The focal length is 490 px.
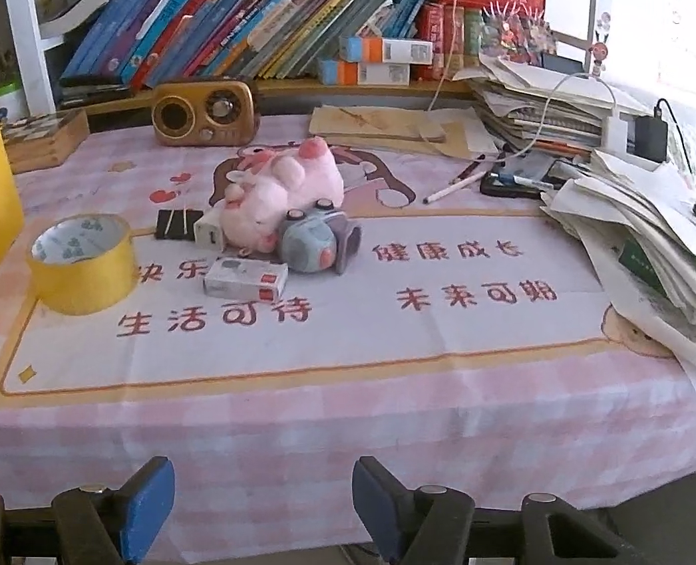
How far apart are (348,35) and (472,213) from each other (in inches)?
18.40

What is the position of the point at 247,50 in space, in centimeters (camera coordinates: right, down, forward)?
(-15.4, -40.0, 77.1)

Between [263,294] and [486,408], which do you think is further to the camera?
[263,294]

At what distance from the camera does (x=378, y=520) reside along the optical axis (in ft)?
0.33

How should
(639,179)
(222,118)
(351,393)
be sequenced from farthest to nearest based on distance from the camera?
(222,118) → (639,179) → (351,393)

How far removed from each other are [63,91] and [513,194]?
713 mm

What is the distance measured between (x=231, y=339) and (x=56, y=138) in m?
0.47

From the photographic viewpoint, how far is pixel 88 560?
0.06 meters

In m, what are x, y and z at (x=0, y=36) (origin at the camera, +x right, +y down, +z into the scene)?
(-0.689, -0.561, 0.769)

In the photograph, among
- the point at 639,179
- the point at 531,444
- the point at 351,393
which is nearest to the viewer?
the point at 351,393

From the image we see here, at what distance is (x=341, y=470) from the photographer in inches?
11.66

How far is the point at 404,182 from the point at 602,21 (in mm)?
569

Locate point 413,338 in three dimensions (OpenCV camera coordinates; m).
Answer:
(0.044, 0.036, 0.330)

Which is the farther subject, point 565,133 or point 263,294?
point 565,133

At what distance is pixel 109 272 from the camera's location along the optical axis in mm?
328

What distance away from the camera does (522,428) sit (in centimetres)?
30.1

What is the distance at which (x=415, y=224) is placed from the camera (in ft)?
1.52

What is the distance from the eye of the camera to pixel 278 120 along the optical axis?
0.72 meters

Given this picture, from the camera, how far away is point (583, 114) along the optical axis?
0.63 metres

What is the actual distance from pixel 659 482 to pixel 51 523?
1.664 feet

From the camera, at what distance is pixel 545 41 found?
793 mm

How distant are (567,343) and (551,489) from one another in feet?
0.40

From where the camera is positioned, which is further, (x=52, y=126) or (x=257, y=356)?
(x=52, y=126)
